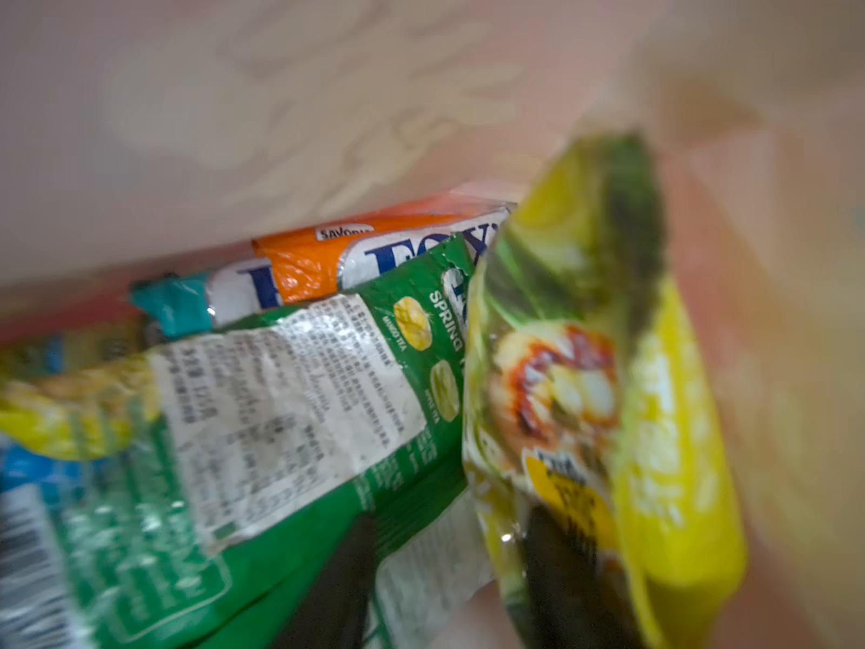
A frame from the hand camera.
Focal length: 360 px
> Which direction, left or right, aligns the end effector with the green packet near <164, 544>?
left
